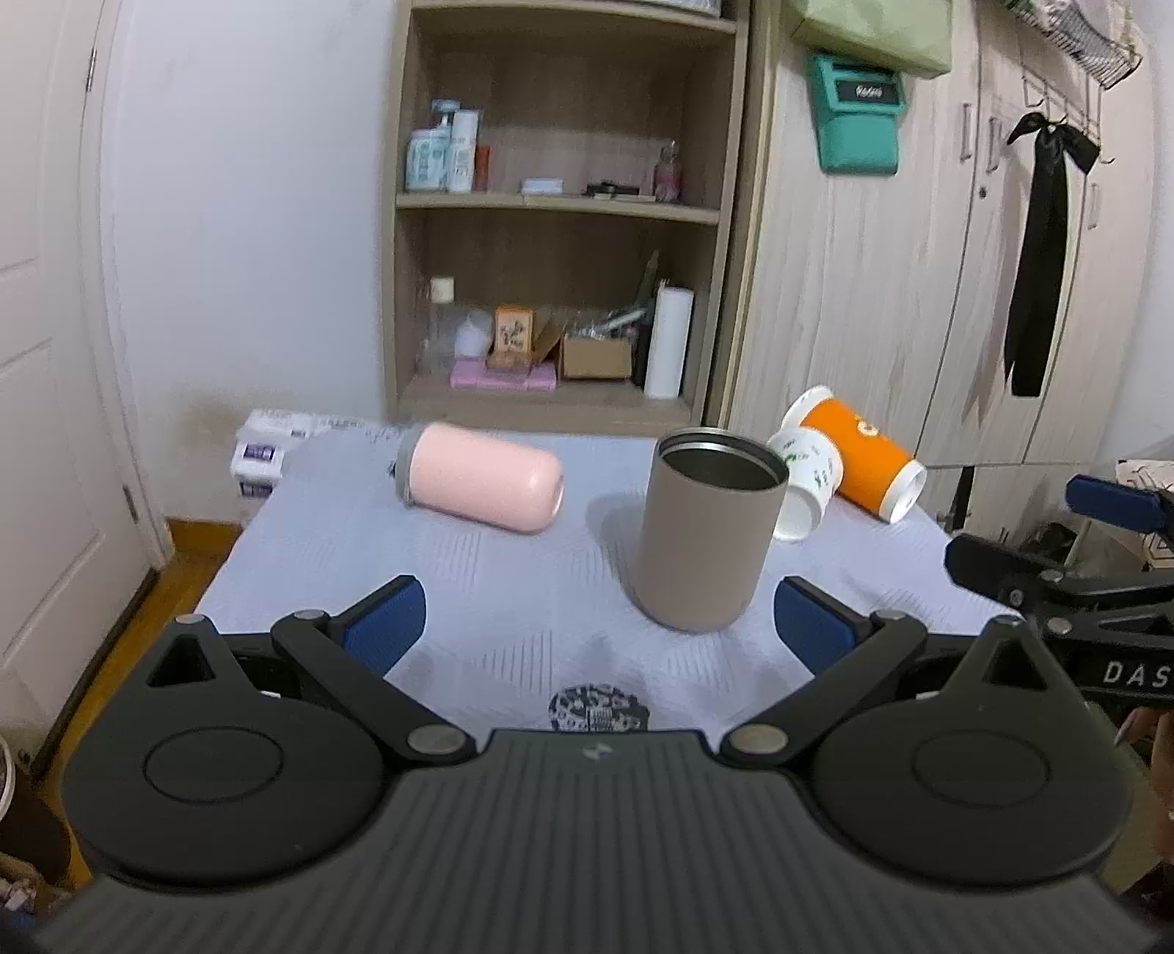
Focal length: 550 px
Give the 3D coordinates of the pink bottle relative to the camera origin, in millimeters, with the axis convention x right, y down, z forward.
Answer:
(-83, 14, 373)
